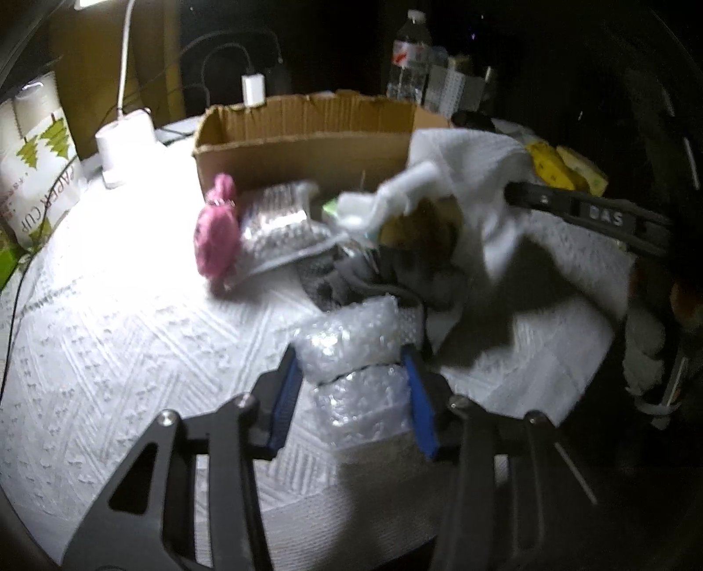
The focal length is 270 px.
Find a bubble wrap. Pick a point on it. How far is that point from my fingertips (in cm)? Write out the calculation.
Where the fingertips would meet: pixel (349, 352), depth ≈ 13.1 cm
Bubble wrap: pixel (356, 351), depth ≈ 9.9 cm
Forward = object depth − fingertip depth = 9.9 − 13.1 = -3.2 cm
Right of the fingertips ≈ 0.3 cm
Down from the fingertips ≈ -0.9 cm
Distance = √(forward² + right² + down²) = √((-3.2)² + 0.3² + (-0.9)²) = 3.3 cm
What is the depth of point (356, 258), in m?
0.17
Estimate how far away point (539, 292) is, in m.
0.21
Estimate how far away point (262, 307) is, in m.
0.17
